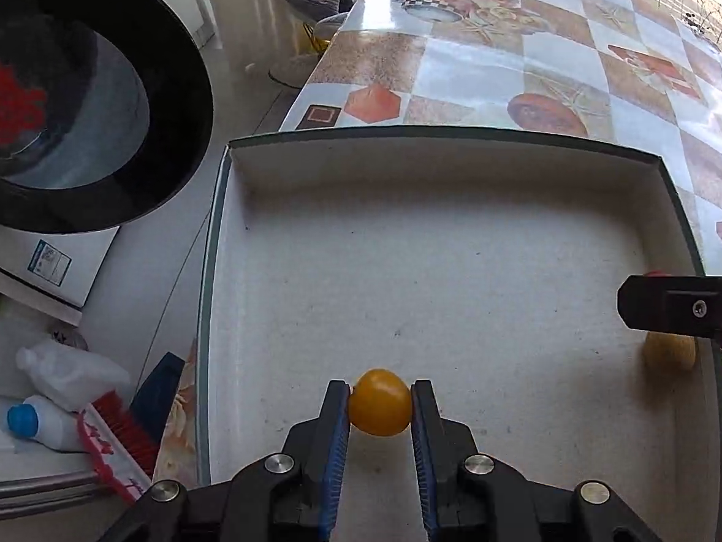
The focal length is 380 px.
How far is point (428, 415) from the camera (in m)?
0.101
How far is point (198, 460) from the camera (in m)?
0.103
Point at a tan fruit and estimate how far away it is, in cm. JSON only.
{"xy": [664, 352], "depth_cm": 13.0}
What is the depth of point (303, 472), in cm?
7.8
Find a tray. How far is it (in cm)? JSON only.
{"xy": [463, 259], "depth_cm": 15.9}
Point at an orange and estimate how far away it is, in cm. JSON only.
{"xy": [378, 400], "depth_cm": 11.3}
